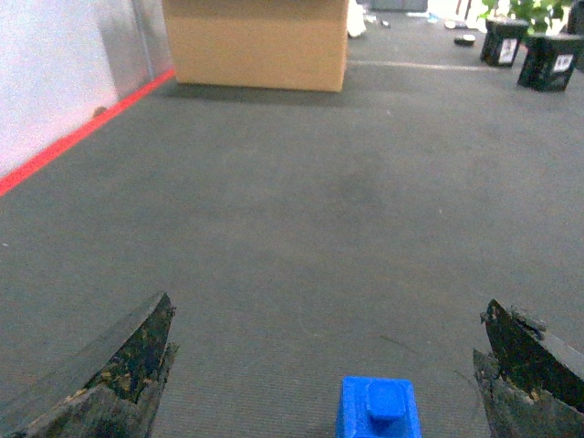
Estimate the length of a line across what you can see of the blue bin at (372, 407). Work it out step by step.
Physical span ≈ 4.7 cm
Edge pixels: (338, 407), (416, 407)
Span in pixels = 416 - 338 = 78 px
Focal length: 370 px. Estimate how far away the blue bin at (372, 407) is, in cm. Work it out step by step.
Depth = focal length · physical span / span in pixels = 370 · 4.7 / 78 = 22.3 cm
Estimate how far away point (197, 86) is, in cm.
100.4
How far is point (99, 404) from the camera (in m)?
0.066
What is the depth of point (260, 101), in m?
0.915
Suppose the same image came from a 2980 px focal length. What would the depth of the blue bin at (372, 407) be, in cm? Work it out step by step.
Depth = focal length · physical span / span in pixels = 2980 · 4.7 / 78 = 179.6 cm
